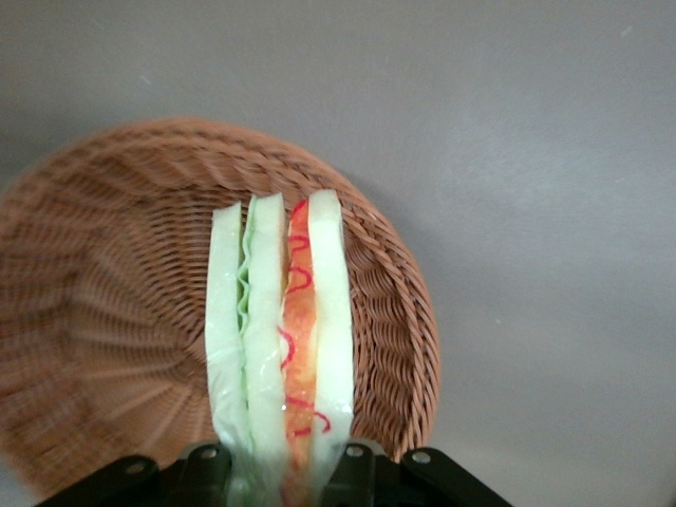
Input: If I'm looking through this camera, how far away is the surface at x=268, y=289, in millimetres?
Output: 122 mm
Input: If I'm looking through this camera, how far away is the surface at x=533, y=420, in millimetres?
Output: 306 mm
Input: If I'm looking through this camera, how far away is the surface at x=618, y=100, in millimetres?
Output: 258 mm
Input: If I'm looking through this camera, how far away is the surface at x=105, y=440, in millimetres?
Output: 287 mm
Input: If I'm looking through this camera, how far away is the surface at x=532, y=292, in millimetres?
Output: 286 mm
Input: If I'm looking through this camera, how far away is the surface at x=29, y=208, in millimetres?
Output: 239 mm
